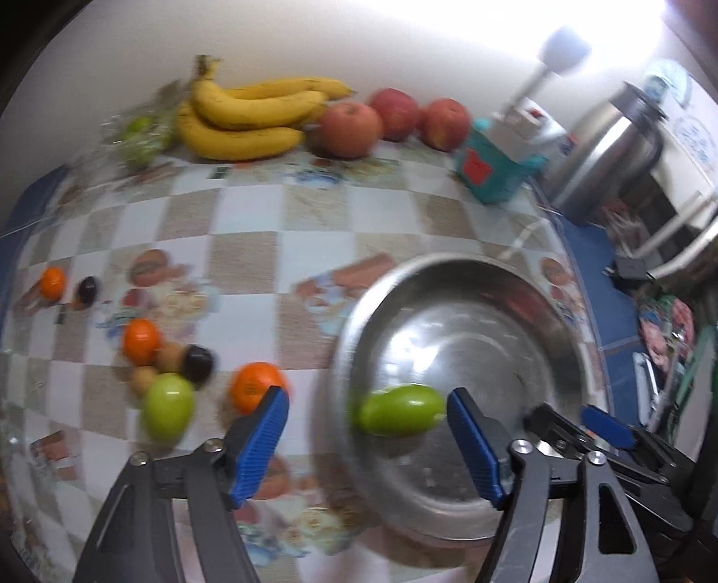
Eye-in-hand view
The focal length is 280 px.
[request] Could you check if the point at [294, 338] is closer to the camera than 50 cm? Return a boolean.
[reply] true
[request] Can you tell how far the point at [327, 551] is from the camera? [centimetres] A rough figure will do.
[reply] about 13 cm
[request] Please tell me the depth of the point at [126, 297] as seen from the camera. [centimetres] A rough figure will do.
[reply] about 19 cm
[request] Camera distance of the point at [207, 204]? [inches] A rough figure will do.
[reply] about 10 in
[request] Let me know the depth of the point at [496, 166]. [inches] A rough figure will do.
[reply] about 10 in
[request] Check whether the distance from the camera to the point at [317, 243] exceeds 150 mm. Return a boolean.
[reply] true
